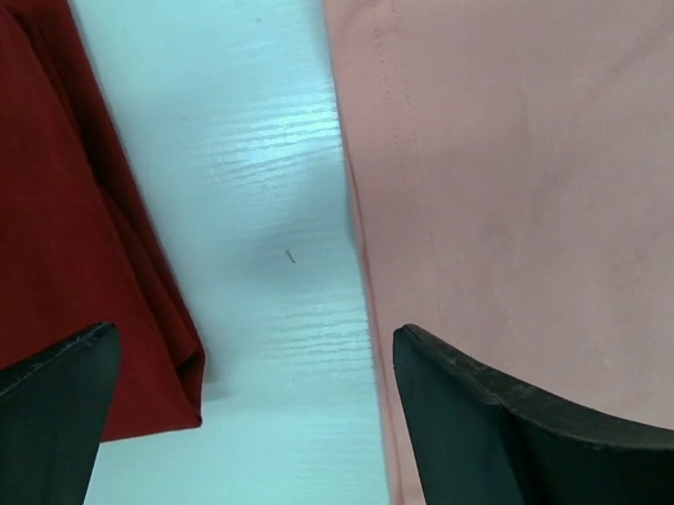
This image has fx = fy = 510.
1. Horizontally speaking, is the pink cloth @ (510, 85) right of the tool tip?
yes
2. In the direction the fingers point, how far is the pink cloth @ (510, 85) ahead of the jaws?
79mm.
